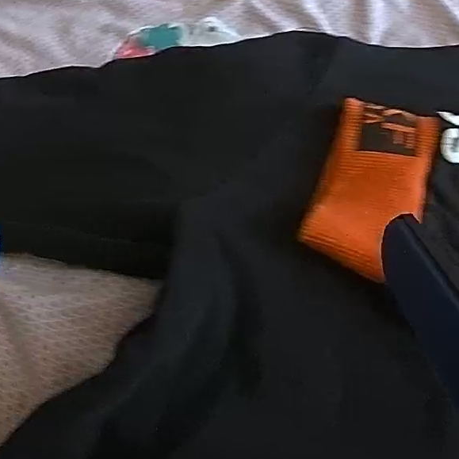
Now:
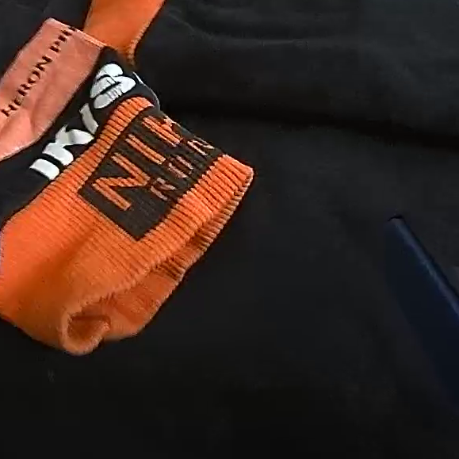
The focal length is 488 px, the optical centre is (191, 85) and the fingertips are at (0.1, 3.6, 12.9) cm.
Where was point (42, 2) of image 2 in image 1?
[266, 130]
